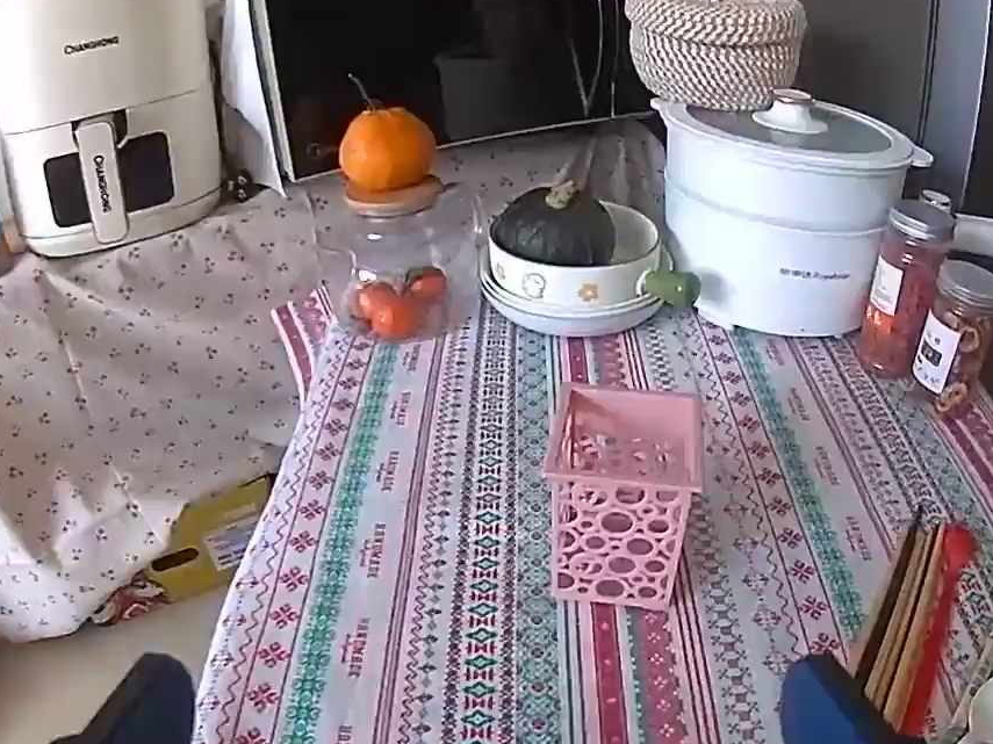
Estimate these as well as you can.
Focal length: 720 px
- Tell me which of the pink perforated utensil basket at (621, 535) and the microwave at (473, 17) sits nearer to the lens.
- The pink perforated utensil basket.
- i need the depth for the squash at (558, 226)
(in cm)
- 56.4 centimetres.
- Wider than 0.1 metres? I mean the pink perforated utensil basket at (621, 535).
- No.
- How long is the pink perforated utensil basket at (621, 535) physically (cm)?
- 11.8 centimetres.
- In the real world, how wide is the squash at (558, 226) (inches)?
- 4.0 inches.
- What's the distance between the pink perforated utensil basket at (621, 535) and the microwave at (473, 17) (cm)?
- 54.8 centimetres.
